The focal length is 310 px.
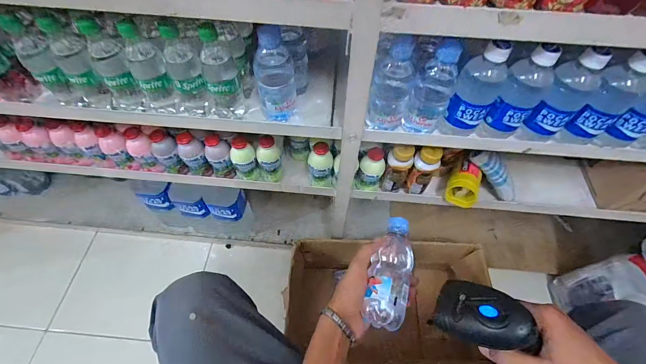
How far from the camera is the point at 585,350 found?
29.2 centimetres

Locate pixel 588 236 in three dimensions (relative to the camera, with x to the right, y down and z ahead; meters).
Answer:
(0.883, 0.180, 1.024)

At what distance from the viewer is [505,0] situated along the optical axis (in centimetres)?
36.1

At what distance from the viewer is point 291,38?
1.651 ft

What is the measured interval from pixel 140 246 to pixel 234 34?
2.899 feet

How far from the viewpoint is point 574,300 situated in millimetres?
887

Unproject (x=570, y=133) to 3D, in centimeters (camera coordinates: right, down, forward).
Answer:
(39.7, -7.8, 49.4)

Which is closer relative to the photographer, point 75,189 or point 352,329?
point 352,329

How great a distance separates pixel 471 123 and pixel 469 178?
0.592 ft

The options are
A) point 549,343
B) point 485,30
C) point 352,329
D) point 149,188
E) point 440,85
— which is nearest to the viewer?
point 549,343

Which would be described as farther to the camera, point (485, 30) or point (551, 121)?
point (551, 121)

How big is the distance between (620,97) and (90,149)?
943 mm

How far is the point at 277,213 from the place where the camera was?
1.029m

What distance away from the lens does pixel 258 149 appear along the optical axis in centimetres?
62.9

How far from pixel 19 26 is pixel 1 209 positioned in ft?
2.889

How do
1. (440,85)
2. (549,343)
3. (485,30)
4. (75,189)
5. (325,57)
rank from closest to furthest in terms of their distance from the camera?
(549,343)
(485,30)
(440,85)
(325,57)
(75,189)

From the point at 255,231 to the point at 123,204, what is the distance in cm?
47.6

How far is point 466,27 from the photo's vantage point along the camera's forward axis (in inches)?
14.26

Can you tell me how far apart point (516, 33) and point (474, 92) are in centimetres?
10.5

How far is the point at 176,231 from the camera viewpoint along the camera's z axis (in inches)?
40.94

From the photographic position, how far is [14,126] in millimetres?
619

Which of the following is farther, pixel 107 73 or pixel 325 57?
pixel 325 57

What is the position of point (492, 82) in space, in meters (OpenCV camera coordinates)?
(0.241, -0.142, 0.438)
